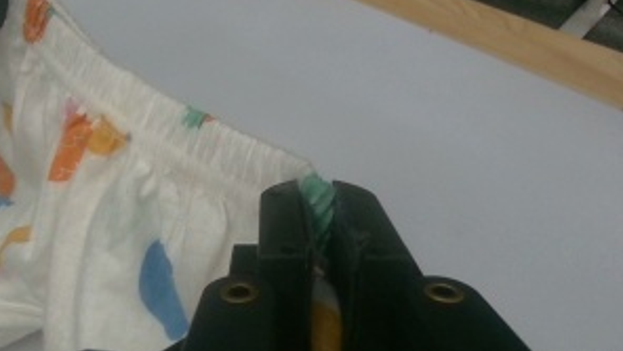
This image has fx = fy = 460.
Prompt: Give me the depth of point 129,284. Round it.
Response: Roughly 13 centimetres

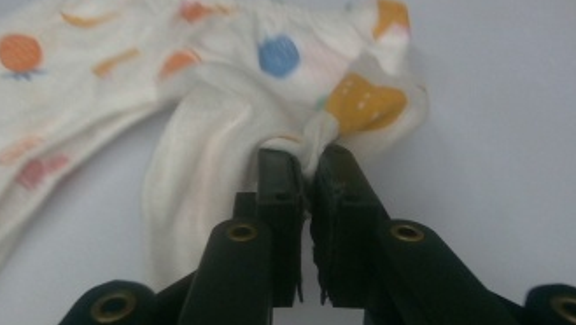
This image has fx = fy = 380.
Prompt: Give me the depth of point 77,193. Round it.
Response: Roughly 18 centimetres

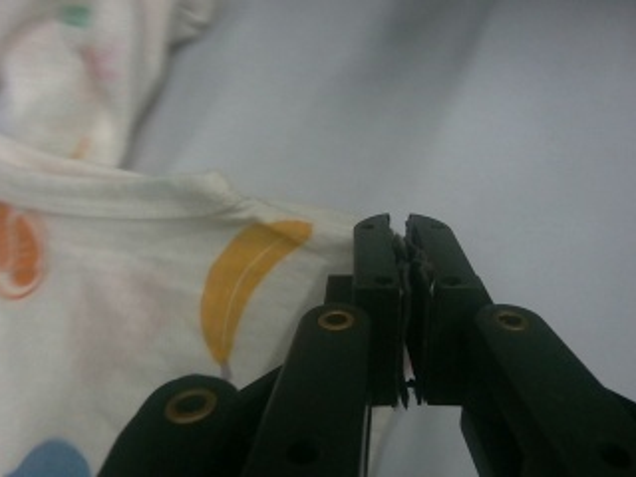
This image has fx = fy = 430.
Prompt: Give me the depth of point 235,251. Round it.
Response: Roughly 14 centimetres

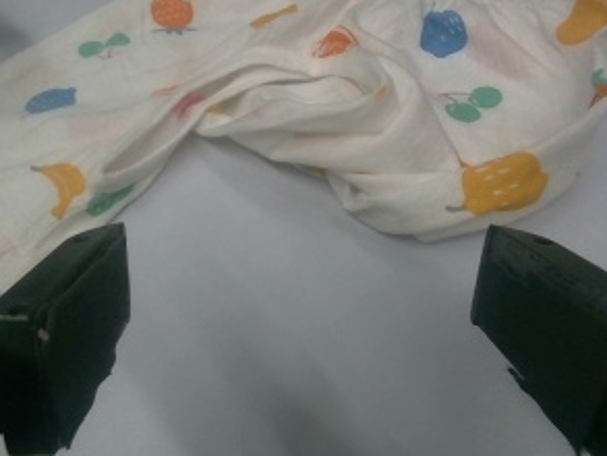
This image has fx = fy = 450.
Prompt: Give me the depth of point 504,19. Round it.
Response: Roughly 25 centimetres

